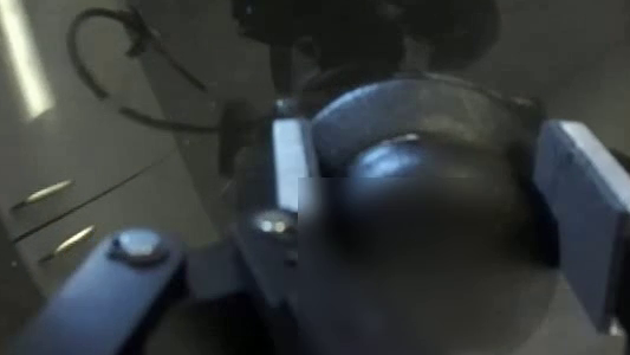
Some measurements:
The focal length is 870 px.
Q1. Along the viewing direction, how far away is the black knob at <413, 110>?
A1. ~16.6cm

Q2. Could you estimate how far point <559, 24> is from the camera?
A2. ~19.4cm

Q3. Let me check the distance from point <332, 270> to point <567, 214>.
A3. ~6.1cm

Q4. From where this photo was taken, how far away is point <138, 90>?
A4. ~20.3cm

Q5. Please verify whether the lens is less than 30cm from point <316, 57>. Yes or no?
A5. yes

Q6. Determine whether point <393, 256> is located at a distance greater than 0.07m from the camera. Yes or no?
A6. yes

